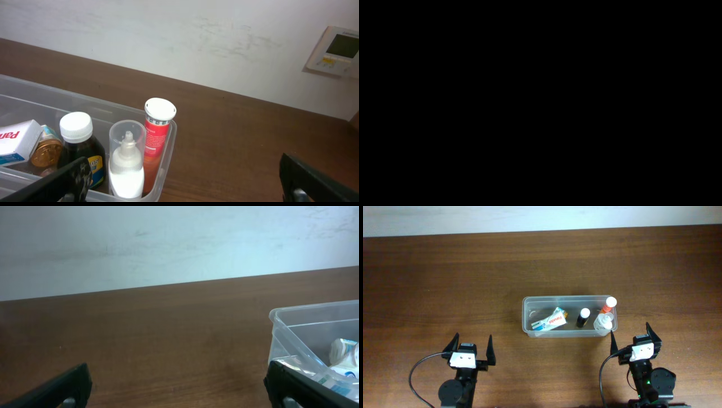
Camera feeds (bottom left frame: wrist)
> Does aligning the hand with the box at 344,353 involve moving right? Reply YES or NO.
YES
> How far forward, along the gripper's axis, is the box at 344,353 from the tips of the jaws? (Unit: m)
0.131
